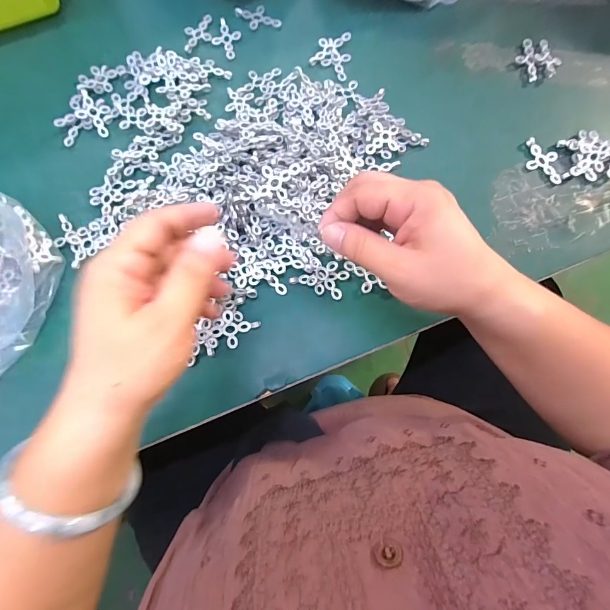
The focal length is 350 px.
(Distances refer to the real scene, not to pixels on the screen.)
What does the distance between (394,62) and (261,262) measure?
0.813 feet

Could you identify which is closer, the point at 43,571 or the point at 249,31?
the point at 43,571

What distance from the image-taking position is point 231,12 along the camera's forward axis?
14.38 inches

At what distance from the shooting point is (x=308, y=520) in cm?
18.6

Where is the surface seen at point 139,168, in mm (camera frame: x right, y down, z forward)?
(-152, -125, 324)

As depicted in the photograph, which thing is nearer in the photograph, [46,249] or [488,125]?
[46,249]

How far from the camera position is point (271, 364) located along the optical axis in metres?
0.289

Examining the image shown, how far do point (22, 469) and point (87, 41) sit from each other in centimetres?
41.6

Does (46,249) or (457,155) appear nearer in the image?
(46,249)

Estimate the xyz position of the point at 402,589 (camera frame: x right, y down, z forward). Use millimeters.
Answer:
(42, 123, 152)

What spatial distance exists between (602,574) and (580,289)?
1102 millimetres

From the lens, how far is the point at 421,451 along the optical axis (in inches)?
8.46

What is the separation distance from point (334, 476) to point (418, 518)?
5.8 centimetres

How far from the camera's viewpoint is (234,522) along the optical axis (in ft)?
0.672

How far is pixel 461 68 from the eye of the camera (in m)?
0.349

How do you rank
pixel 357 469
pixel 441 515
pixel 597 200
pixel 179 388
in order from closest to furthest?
pixel 441 515 < pixel 357 469 < pixel 179 388 < pixel 597 200

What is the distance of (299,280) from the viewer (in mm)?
298

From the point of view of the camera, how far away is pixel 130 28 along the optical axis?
1.211ft

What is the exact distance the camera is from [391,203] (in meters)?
0.197

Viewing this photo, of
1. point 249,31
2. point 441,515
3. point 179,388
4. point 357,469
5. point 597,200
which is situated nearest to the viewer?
point 441,515

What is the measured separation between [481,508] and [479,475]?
0.019 m

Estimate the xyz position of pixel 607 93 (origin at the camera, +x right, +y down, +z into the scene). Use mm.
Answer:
(289, -202, 337)

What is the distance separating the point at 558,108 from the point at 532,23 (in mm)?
106
